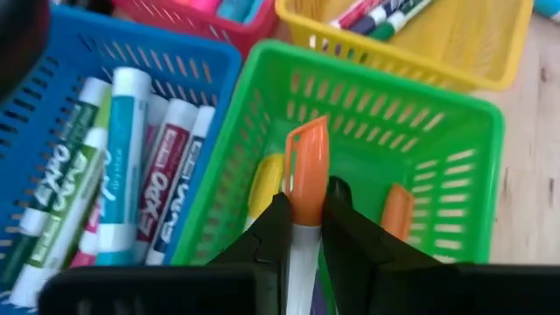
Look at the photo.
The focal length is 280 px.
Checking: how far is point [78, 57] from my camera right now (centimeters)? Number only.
15.4
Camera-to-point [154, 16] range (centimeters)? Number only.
15.6
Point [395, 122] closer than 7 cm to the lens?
no
